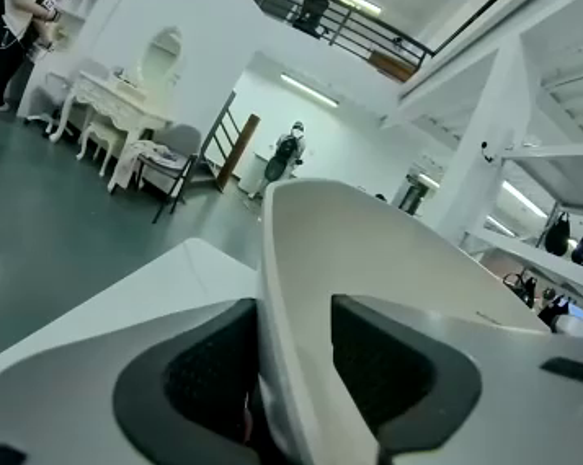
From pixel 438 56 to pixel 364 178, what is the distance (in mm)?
2203

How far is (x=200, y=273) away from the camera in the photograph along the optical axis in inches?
18.44

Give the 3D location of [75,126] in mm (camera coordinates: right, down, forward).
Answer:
(-2354, -1038, 1987)

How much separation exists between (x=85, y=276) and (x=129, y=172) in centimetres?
105.8

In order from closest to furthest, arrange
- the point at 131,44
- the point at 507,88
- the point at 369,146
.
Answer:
the point at 507,88 < the point at 131,44 < the point at 369,146

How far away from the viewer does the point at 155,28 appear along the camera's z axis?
166.2 centimetres

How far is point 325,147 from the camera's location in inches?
148.80

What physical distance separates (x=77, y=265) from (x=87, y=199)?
2.430 feet

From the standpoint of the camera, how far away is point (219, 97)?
6.386 feet

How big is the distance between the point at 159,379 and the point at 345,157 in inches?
161.31

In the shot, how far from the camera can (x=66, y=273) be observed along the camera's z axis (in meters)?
1.111

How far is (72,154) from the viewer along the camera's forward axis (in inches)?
75.86

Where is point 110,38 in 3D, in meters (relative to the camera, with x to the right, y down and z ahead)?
(-1.886, -1.885, 1.666)

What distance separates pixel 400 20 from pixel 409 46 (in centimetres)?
136.0

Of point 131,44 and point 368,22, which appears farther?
point 368,22

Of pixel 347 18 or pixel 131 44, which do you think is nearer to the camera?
pixel 131 44

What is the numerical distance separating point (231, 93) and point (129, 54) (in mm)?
1155

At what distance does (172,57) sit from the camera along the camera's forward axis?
1.793m

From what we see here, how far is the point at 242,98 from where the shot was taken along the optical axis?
3414 millimetres

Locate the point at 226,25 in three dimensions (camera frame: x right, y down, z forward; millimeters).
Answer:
(-615, -1876, 1720)

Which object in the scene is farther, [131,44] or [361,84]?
[361,84]

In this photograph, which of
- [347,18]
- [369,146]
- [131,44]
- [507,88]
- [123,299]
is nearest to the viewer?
[123,299]

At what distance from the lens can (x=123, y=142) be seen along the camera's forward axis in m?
1.916
